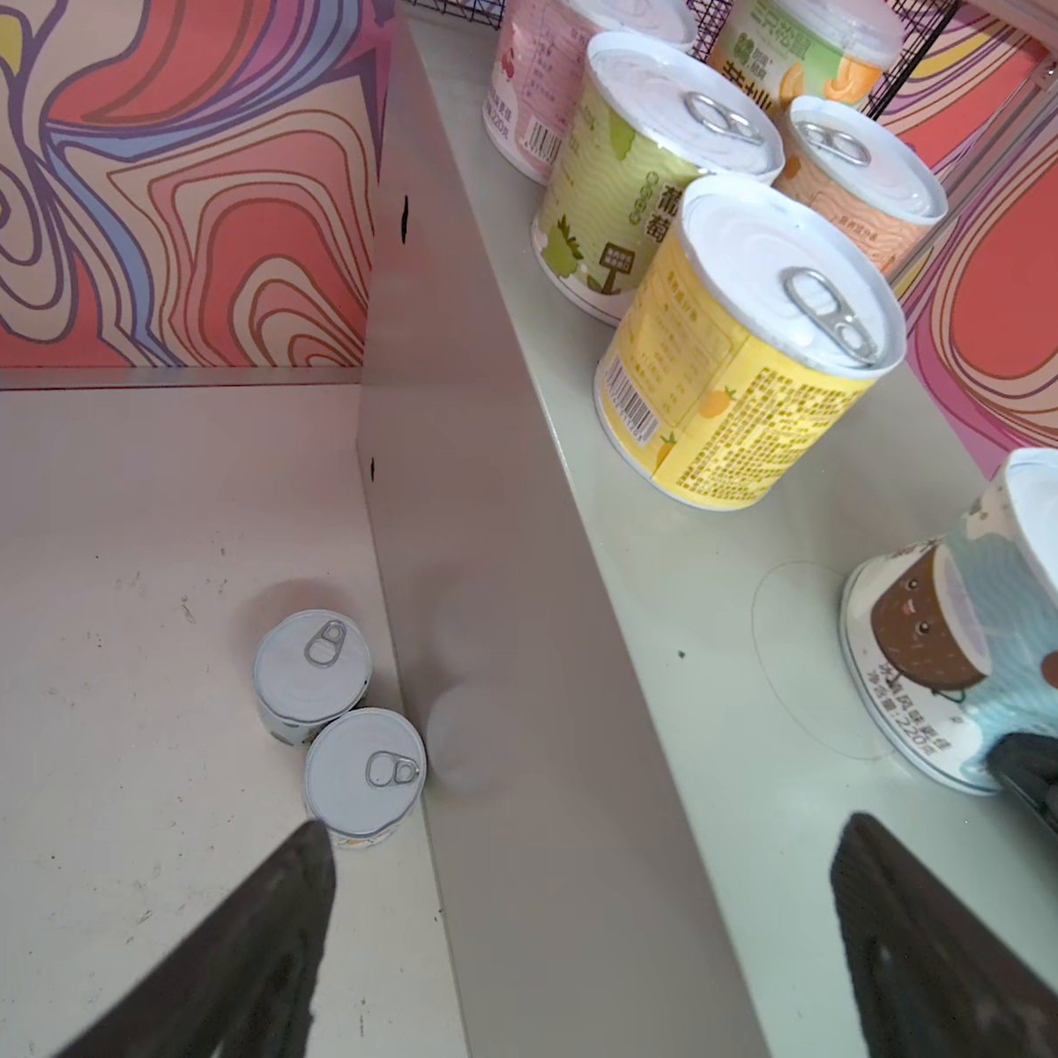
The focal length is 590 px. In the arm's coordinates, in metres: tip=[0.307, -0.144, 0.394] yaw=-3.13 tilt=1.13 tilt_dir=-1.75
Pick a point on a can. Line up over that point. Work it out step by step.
Can: pixel (666, 122)
Where the gripper would land: (356, 954)
Offset right in the picture ≈ 0.019 m
Offset up in the picture ≈ 0.194 m
Picture right, in the arm's axes = (cos(yaw), sin(yaw)) = (cos(-3.13), sin(-3.13)) = (-1.000, -0.012)
Picture up, in the arm's axes = (-sin(yaw), cos(yaw)) = (0.012, -1.000)
Move = offset right × picture right + offset up × picture up = 0.019 × (-1.000, -0.012) + 0.194 × (0.012, -1.000) = (-0.017, -0.194) m
Target = tip + move = (0.307, -0.144) + (-0.017, -0.194) = (0.290, -0.338) m
Distance to move = √((-0.017)² + (-0.194)²) = 0.195 m
Already lined up (within 0.02 m)? 0.195 ≥ 0.02, so no
